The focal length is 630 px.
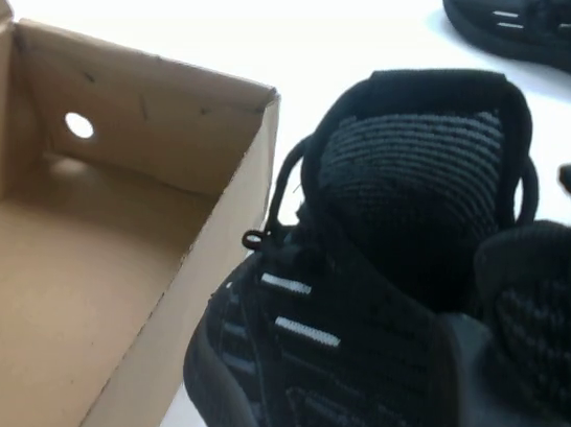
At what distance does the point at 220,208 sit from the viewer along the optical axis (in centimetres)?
35.1

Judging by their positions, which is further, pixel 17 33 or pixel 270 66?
pixel 270 66

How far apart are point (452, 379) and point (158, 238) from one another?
0.42 m

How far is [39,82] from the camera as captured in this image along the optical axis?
0.47m

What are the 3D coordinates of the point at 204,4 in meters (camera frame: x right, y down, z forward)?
(-0.093, -0.239, 0.731)

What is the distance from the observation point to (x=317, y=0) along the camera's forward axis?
29.74 inches

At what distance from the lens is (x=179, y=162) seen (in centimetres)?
49.3

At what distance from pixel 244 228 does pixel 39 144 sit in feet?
0.69

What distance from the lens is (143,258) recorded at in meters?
0.48

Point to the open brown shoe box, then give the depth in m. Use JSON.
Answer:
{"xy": [56, 278], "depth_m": 0.460}

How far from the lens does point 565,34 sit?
2.185 ft

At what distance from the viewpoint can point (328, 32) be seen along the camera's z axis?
2.335 feet

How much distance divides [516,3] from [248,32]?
0.29m

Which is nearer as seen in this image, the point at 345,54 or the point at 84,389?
the point at 84,389

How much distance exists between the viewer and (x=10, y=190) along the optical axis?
513mm

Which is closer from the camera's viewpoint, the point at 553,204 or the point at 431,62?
the point at 553,204

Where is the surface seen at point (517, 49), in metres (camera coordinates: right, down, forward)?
(0.244, -0.173, 0.689)

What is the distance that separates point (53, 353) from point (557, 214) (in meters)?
0.41
